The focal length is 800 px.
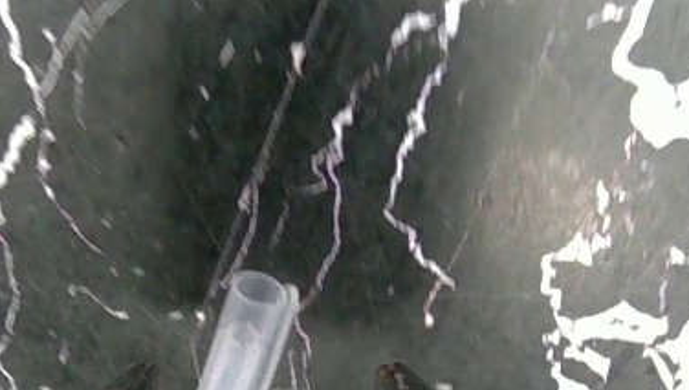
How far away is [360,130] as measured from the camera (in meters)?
0.15

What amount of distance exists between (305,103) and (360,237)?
0.094 ft

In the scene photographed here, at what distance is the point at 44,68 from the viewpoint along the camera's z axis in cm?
14.6

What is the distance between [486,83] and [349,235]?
0.04 m

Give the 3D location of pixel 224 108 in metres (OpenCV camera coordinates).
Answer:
(-0.022, -0.015, 0.147)

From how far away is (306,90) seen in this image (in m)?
0.14

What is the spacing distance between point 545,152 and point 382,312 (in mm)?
45

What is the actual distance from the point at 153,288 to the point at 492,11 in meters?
0.09

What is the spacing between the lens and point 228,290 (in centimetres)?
16.3

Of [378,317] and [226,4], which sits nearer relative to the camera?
[226,4]

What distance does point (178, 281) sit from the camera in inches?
6.40

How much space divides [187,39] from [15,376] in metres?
0.09

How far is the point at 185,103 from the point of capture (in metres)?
0.15

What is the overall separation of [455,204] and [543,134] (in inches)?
0.79

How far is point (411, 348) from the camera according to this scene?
16.6cm

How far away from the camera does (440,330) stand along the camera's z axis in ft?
0.54

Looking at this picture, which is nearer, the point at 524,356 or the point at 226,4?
the point at 226,4

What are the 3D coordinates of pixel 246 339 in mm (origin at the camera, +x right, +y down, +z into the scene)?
(-20, 29, 157)

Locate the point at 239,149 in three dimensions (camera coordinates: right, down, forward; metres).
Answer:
(-0.020, -0.008, 0.150)

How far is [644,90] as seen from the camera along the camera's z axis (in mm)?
141
